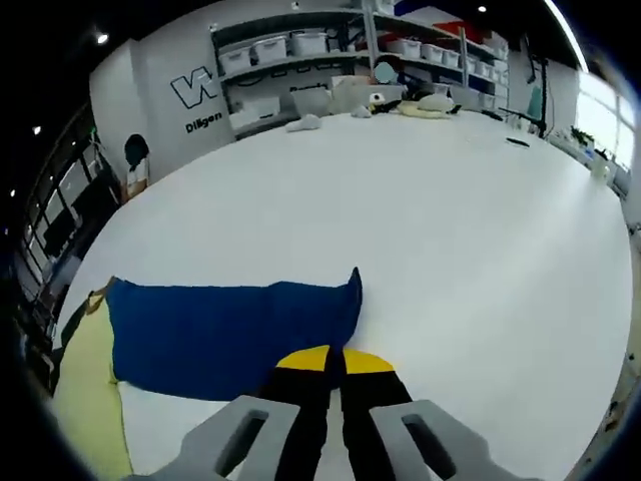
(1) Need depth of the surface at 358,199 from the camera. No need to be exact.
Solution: Approx. 27 centimeters
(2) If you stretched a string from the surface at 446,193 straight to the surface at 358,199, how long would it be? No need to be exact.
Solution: Approx. 13 centimeters
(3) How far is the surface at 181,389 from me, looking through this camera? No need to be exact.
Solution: Approx. 12 centimeters
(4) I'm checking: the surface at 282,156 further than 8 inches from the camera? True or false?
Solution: True
